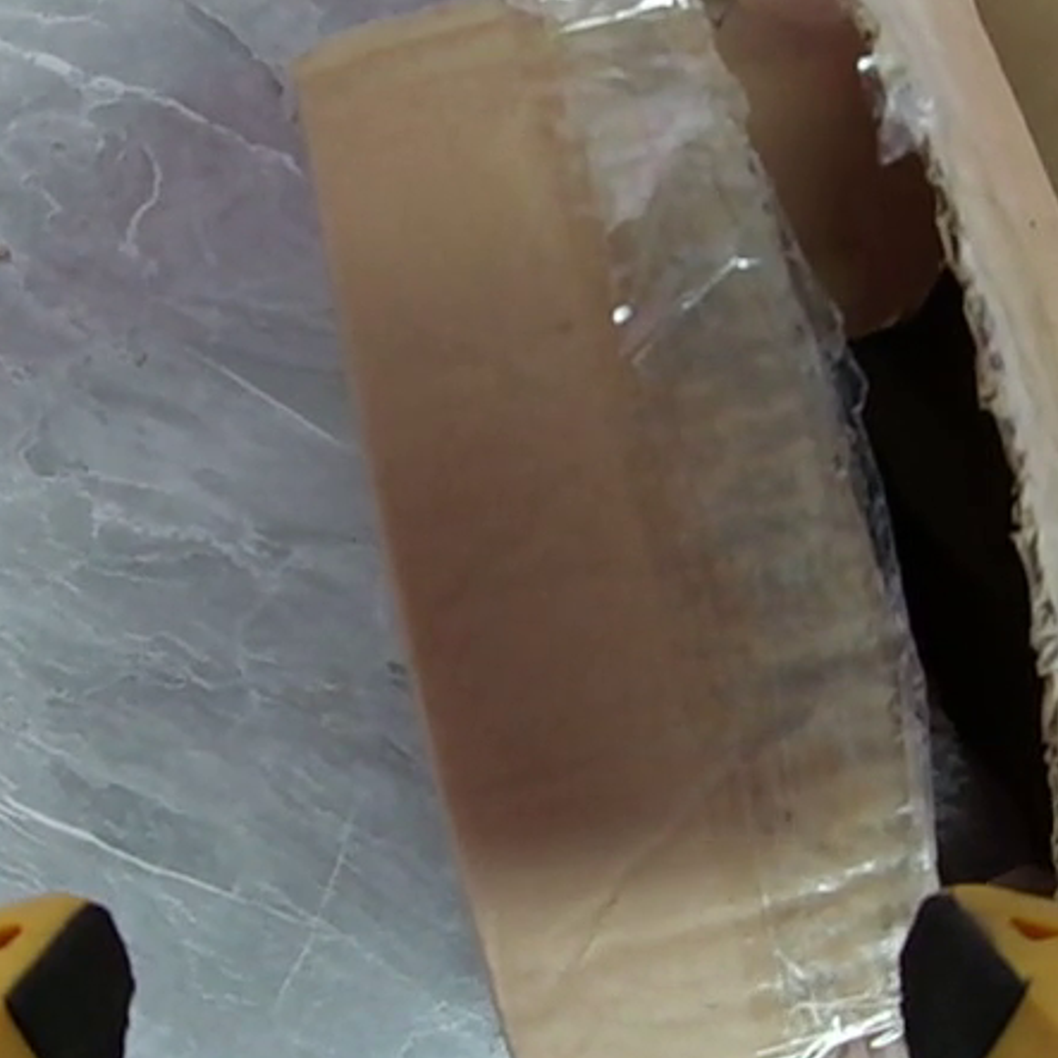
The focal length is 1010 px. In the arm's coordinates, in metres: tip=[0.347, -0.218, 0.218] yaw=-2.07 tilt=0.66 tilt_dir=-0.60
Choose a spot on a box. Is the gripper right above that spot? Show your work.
Box: at (650, 583)
Where the gripper would land: (513, 861)
Error right in the picture: about 0.019 m
Error up in the picture: about 0.040 m
Picture right, in the arm's axes = (cos(yaw), sin(yaw)) = (cos(-2.07), sin(-2.07)) = (-0.479, -0.878)
Picture up, in the arm's axes = (-sin(yaw), cos(yaw)) = (0.878, -0.479)
Move = error right * picture right + error up * picture up = 0.019 * (-0.479, -0.878) + 0.040 * (0.878, -0.479) = (0.026, -0.036) m
Goal = tip + move = (0.347, -0.218) + (0.026, -0.036) = (0.373, -0.254) m
Length of the move = sqrt(0.026^2 + (-0.036)^2) = 0.044 m
Lined up (within 0.02 m)? 0.044 >= 0.02, so no
